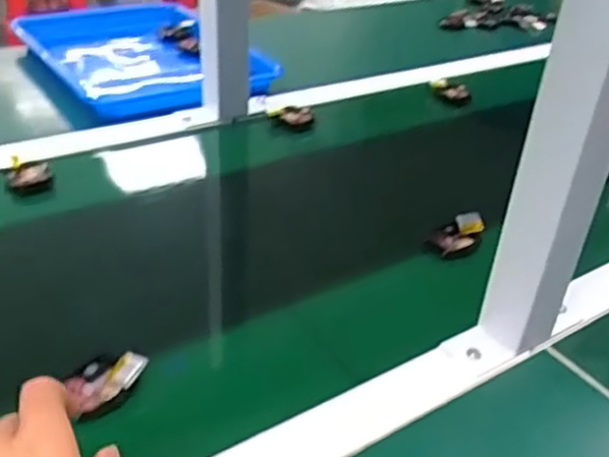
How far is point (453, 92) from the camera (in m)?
0.906
